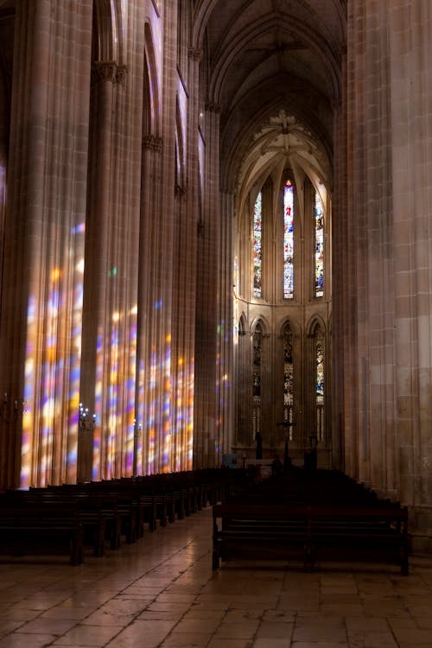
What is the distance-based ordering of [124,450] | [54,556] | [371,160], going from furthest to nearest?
[124,450]
[371,160]
[54,556]

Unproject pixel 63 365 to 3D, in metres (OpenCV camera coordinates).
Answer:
(-3.46, 0.93, 18.97)

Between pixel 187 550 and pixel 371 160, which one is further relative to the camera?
pixel 371 160

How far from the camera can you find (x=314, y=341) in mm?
62281

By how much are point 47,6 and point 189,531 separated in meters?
12.3

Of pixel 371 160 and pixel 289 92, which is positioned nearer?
pixel 371 160

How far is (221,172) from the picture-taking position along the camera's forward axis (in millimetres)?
51812

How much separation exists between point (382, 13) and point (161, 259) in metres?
14.6

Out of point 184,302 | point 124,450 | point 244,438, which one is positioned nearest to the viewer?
point 124,450

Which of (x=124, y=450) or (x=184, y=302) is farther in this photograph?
(x=184, y=302)

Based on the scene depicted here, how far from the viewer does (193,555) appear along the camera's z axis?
1232 cm

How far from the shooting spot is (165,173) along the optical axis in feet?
104

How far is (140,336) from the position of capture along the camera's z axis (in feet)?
95.3

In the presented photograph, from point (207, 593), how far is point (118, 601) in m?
1.04

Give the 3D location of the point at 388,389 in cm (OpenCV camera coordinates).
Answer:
(363, 137, 1764)

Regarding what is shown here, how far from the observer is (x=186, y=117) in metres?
38.4

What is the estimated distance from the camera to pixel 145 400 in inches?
1129

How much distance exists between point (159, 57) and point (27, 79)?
1360 centimetres

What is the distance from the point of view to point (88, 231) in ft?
79.4

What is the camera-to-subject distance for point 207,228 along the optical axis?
4506cm

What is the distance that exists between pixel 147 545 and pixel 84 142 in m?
10.5

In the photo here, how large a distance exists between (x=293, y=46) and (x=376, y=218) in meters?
33.5

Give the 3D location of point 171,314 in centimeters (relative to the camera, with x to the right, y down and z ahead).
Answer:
(-174, -35, 3272)
